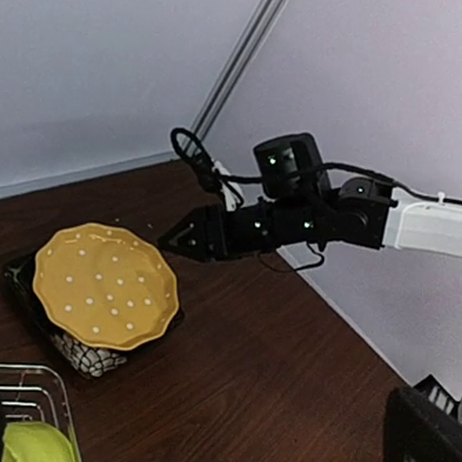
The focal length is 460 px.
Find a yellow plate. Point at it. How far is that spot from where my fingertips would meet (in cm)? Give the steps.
Where the fingertips would meet: pixel (193, 418), depth ~ 9.3 cm
Yellow plate: pixel (104, 284), depth ~ 59.1 cm
Ahead = object depth - fingertip depth = 59.1 - 9.3 = 49.8 cm
Right of the fingertips ~ -11.1 cm
Down from the fingertips ~ 8.7 cm
Straight-line distance = sqrt(ahead**2 + right**2 + down**2) = sqrt(49.8**2 + (-11.1)**2 + 8.7**2) = 51.8 cm
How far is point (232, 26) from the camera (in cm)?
84.9
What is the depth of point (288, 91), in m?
0.883
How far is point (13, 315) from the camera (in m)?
0.528
